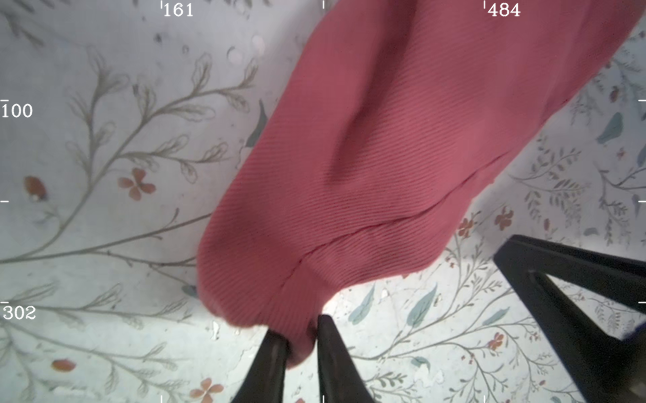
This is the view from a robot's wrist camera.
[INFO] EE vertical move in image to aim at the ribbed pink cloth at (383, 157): Up
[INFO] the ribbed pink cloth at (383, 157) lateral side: Right
